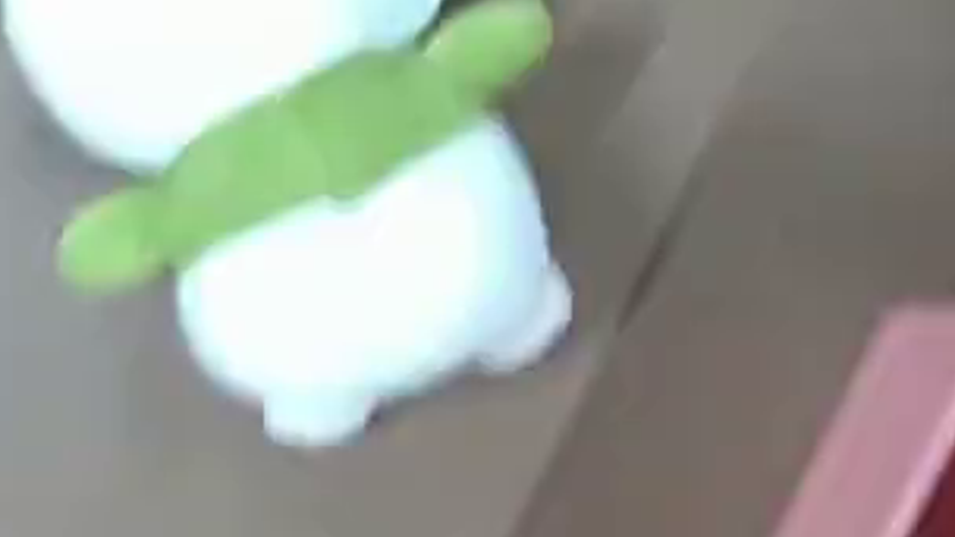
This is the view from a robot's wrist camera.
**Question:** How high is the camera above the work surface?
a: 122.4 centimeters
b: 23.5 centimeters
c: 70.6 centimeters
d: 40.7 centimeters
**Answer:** d: 40.7 centimeters

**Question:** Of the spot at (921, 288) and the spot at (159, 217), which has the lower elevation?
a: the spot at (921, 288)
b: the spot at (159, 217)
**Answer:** a: the spot at (921, 288)

